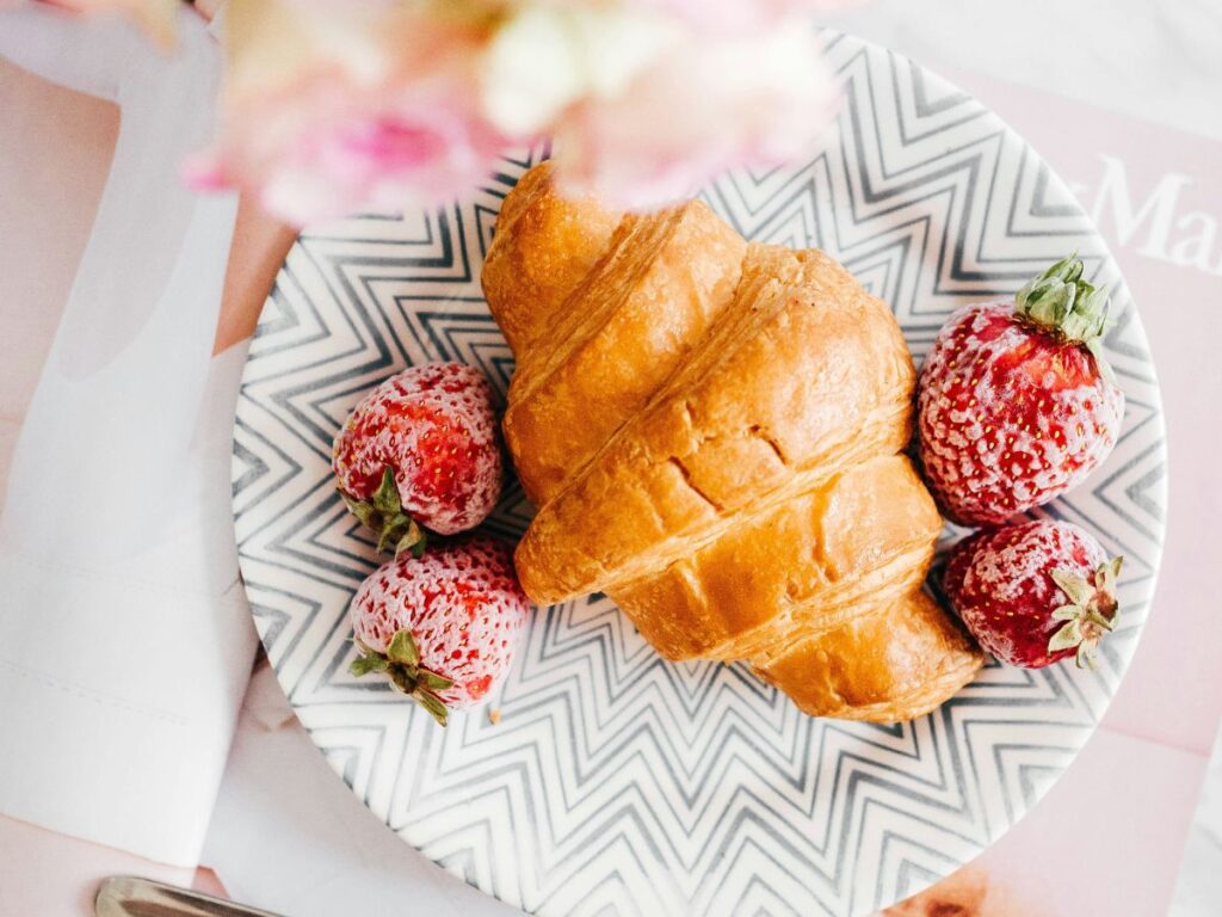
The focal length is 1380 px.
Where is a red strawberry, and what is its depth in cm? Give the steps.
Location: (1018, 400)
Opposite edges: (957, 519), (1081, 265)
Apparent size = √((1081 - 957)² + (519 - 265)²) = 283 px
True size ≈ 5.7 cm
Distance from the camera = focal length · true size / apparent size = 1380 · 5.7 / 283 = 27.8 cm
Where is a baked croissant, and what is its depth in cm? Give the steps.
Location: (722, 451)
Opposite edges: (517, 188), (927, 711)
Apparent size = √((927 - 517)² + (711 - 188)²) = 665 px
True size ≈ 12.9 cm
Distance from the camera = focal length · true size / apparent size = 1380 · 12.9 / 665 = 26.8 cm
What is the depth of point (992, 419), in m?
0.275
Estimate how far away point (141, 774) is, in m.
0.328
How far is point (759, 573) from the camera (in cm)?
26.3
